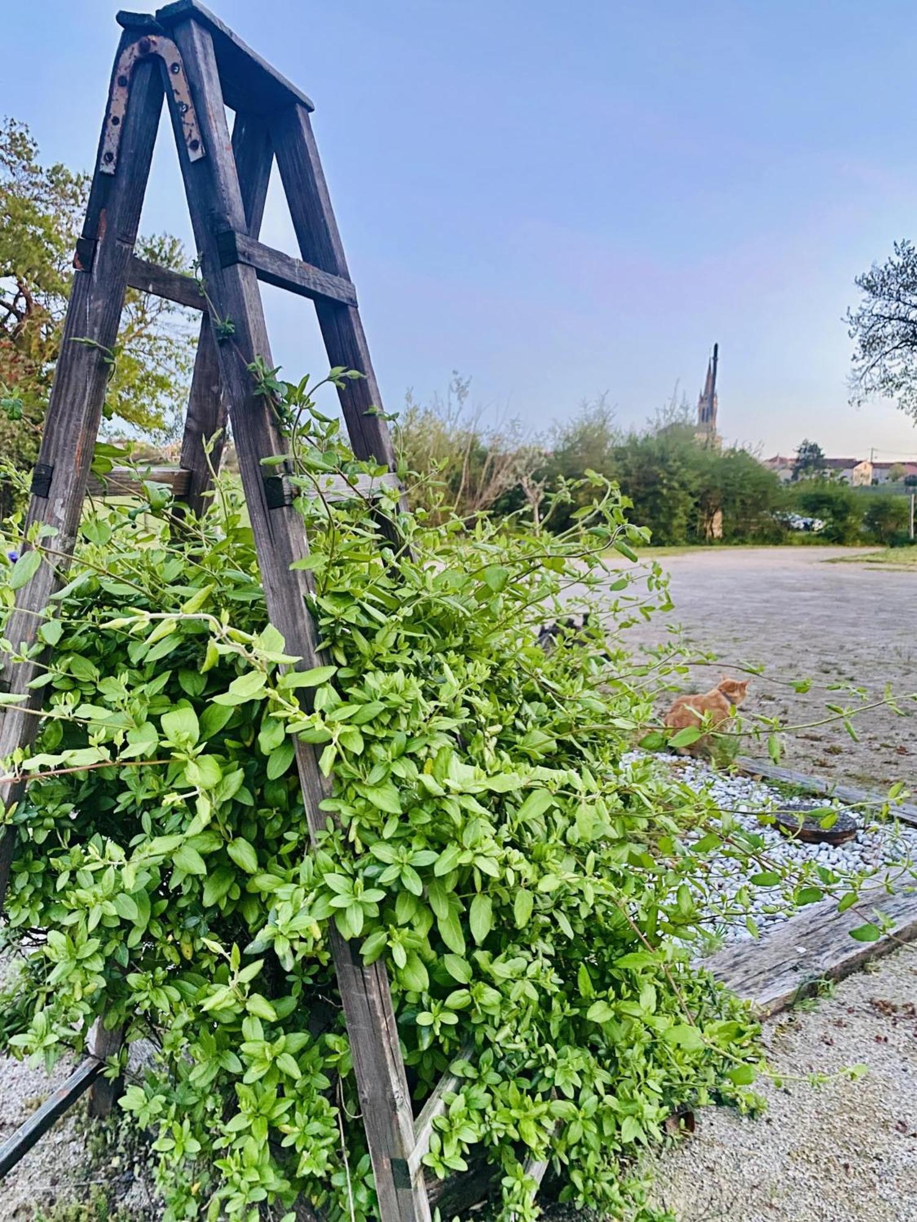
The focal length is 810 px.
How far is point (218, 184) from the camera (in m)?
1.500
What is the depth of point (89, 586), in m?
1.687
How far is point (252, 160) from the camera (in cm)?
190.4
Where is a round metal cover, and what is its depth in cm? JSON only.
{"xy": [813, 823], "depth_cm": 373.9}
